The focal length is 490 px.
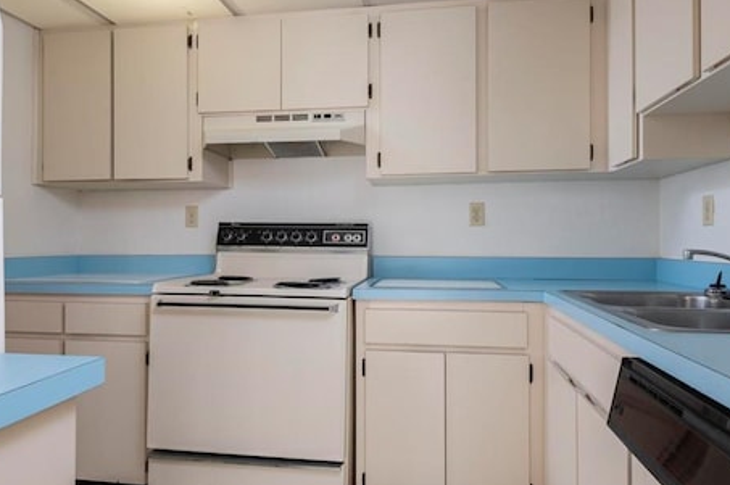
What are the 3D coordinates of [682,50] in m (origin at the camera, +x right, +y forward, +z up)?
(0.87, 1.38, 0.53)

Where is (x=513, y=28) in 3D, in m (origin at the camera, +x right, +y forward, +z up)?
(0.62, 2.07, 0.90)

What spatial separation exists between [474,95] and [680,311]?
1.15 m

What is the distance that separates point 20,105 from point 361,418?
7.18 ft

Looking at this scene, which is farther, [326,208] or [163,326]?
[326,208]

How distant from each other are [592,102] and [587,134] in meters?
0.13

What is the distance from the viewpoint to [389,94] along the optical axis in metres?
2.15

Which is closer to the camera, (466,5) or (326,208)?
(466,5)

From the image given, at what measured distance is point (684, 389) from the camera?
2.59 feet

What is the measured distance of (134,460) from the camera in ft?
6.66

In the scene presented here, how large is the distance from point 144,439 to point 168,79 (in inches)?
63.8

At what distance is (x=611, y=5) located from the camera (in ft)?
6.45

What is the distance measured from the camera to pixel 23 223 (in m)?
2.33

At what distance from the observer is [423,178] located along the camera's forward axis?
219 centimetres

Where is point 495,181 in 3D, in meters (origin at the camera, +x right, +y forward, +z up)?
(0.61, 2.34, 0.29)

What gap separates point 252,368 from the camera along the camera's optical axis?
1868mm

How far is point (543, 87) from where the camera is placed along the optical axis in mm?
2063

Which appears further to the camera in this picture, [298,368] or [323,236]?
[323,236]

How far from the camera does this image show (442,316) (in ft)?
6.21

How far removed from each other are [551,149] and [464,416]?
3.72 ft

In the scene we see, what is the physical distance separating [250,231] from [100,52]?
1138mm
